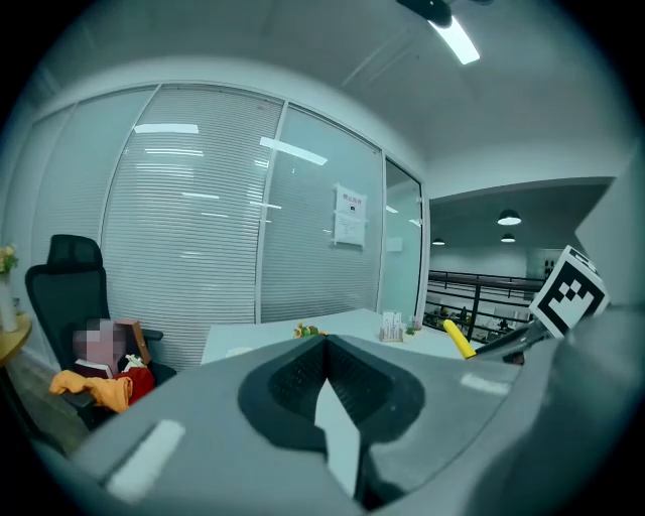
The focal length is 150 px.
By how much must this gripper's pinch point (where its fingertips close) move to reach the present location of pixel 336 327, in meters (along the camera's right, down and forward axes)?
(0.053, 0.295, 0.656)

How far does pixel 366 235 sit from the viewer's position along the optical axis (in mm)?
1304

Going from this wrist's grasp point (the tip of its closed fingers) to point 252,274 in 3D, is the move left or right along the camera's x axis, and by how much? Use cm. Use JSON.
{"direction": "left", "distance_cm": 44.9}

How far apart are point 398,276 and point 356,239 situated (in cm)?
79.2

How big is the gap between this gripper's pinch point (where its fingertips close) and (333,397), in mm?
361

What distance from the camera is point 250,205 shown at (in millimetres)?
850

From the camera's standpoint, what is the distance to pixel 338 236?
45.46 inches

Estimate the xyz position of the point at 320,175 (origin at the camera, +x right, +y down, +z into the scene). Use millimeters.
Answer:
(-27, -651, 1069)

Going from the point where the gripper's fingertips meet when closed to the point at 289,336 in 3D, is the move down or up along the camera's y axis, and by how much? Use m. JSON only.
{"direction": "down", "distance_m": 0.284}

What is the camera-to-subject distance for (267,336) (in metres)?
0.611

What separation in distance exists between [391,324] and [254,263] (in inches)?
32.30

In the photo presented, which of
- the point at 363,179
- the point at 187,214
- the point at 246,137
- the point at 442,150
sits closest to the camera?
the point at 187,214

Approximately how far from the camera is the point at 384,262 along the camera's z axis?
4.833 feet

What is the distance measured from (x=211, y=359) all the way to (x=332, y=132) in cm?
167.1

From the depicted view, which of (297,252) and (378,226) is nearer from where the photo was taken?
(297,252)

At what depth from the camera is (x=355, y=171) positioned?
122.2 cm

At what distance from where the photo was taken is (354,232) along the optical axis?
1.225 metres

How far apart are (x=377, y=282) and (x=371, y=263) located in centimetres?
20.6

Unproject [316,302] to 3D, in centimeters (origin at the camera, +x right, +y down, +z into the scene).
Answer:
(-5.6, 30.8, 109.8)

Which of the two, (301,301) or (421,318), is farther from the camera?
(421,318)

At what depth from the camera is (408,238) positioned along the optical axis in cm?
171.5

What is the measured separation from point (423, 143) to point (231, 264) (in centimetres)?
309.1

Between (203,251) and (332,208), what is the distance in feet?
3.001

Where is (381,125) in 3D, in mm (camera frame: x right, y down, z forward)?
(675, -1617, 1391)

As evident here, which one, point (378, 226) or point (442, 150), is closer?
point (378, 226)

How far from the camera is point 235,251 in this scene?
823mm

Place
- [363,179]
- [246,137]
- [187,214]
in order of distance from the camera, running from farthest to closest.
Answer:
[363,179], [246,137], [187,214]
